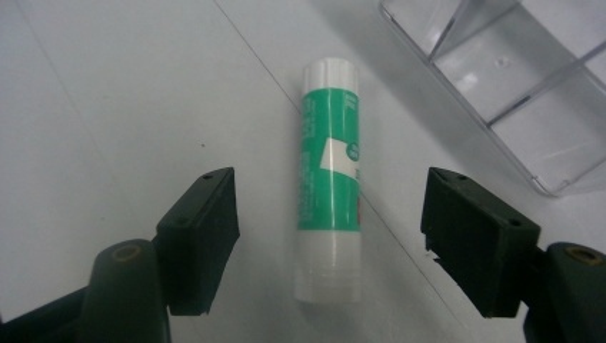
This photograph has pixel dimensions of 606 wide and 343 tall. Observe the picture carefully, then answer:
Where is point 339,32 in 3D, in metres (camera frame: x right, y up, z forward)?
(0.019, 0.071, 0.158)

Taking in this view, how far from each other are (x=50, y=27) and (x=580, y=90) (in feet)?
0.886

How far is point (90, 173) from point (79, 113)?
0.033 metres

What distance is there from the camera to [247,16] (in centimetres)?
16.3

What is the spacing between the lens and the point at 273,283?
135 mm

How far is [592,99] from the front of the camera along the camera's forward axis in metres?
0.141

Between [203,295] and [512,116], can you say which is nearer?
[203,295]

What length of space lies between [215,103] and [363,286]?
0.110 meters

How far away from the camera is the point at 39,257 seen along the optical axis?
0.468ft

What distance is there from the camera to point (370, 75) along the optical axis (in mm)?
152

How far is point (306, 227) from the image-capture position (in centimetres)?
11.5

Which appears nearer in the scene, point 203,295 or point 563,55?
point 203,295

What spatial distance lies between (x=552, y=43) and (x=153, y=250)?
7.41 inches

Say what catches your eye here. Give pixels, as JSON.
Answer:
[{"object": "clear box", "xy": [515, 79]}]

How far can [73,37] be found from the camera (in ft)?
0.547

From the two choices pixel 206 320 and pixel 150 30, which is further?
pixel 150 30

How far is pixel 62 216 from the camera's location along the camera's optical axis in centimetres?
14.6

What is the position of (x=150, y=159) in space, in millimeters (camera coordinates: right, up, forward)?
(-73, 6, 150)
